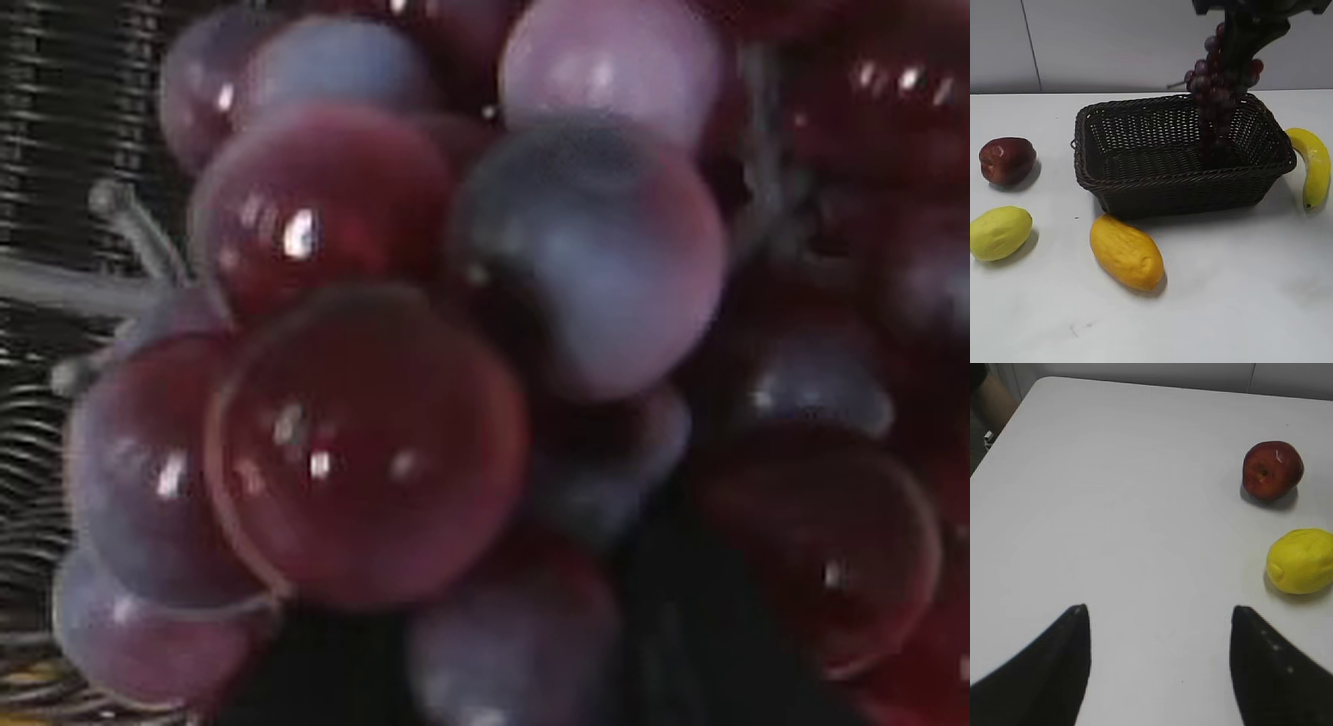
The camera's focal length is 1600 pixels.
How far off is the grape @ (597, 243) from whoever took this picture?
Options: 4.6 cm | 9.8 cm

9.8 cm

Checking: how far is the spot at (656, 462) from my camera right now?
Options: 1.0 cm | 5.0 cm | 10.9 cm | 2.3 cm

10.9 cm

From the camera, how far is the spot at (551, 266)?
Options: 9.8 cm | 6.5 cm

9.8 cm

What's the range from the camera to the spot at (568, 635)?
Options: 5.9 cm | 24.7 cm | 15.3 cm | 9.5 cm

9.5 cm

How far away does the spot at (443, 659) sit from the point where this was shot?
Options: 39.5 cm | 9.4 cm | 19.3 cm

9.4 cm

Quick one: depth of the spot at (342, 426)?
Options: 8.9 cm | 4.5 cm | 17.3 cm | 33.9 cm

8.9 cm

